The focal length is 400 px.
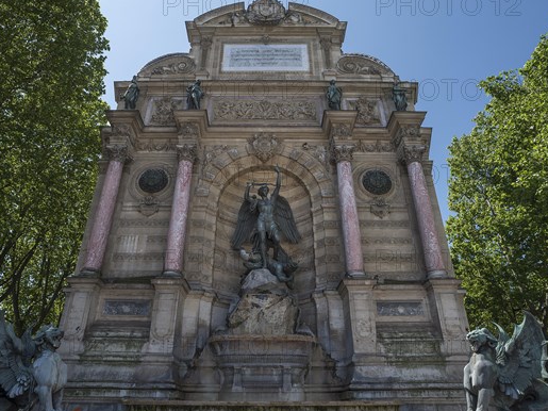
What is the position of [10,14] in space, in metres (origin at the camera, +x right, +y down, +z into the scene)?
(-8.25, -5.97, 12.46)

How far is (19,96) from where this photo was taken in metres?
13.6

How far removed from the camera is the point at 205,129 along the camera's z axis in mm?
15558

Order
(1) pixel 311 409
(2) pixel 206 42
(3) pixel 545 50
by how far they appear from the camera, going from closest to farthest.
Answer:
(1) pixel 311 409, (3) pixel 545 50, (2) pixel 206 42

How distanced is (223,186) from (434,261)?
7754 mm

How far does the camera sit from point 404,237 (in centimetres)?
1387

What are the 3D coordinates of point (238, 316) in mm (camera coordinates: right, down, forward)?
(-1031, 3255, 11821)

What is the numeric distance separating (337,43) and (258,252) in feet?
35.8

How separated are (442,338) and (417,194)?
4757 millimetres

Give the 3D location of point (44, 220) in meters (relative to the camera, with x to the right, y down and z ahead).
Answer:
(-8.90, 0.59, 15.48)

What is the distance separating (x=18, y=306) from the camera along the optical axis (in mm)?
17493

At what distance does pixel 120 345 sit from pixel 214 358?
2.70m

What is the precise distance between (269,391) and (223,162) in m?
8.14

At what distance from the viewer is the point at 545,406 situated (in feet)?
22.5

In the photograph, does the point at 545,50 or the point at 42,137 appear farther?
the point at 545,50

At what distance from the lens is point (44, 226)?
15.4 m

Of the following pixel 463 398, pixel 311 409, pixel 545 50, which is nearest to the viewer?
pixel 311 409

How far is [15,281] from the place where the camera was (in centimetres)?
1581

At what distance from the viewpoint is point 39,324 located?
16.7 meters

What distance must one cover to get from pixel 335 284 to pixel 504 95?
12.0m

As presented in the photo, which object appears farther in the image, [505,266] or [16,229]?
[505,266]

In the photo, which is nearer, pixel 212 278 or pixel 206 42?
pixel 212 278

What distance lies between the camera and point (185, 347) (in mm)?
11921
